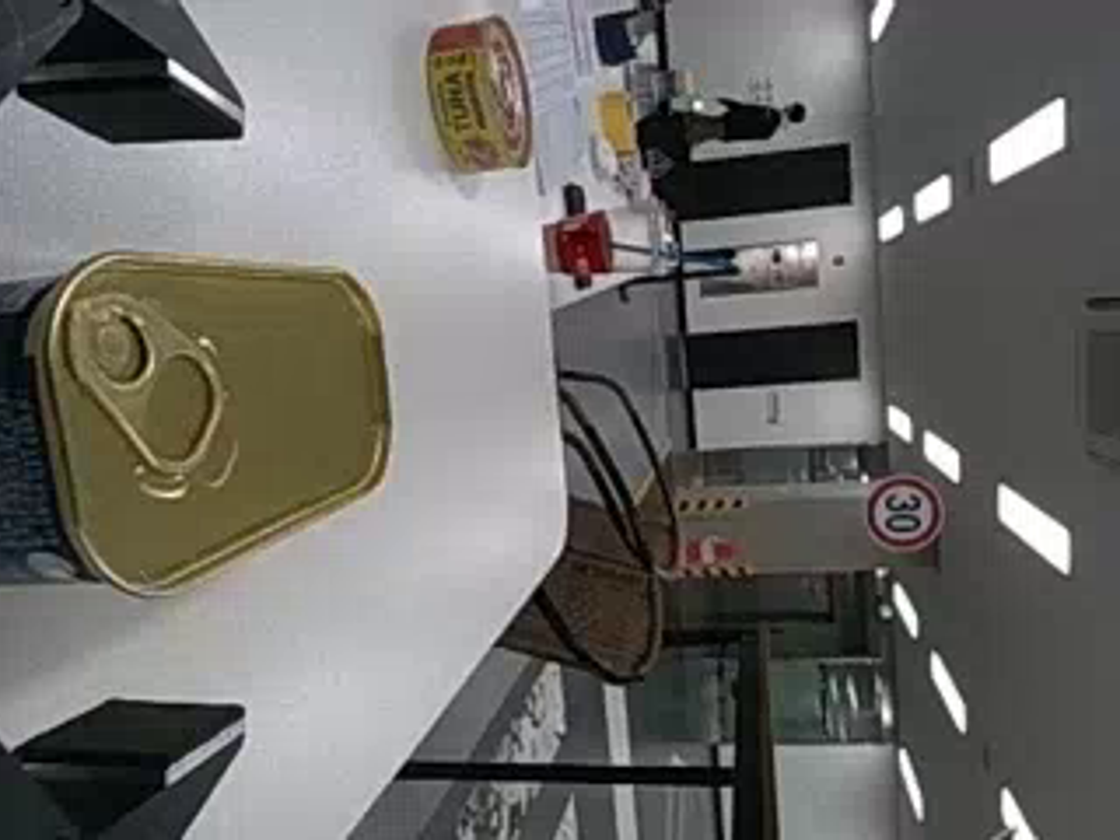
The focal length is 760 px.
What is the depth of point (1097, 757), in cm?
417.6
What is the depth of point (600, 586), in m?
1.501
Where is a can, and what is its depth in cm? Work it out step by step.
Position in the image: (183, 393)
Endpoints: (182, 260), (182, 589)
Size in pixels = 589 - 260 = 329 px
Real size ~ 5.7 cm
Distance from the camera = focal length * real size / size in pixels = 760 * 5.7 / 329 = 13.2 cm
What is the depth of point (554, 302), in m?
1.009
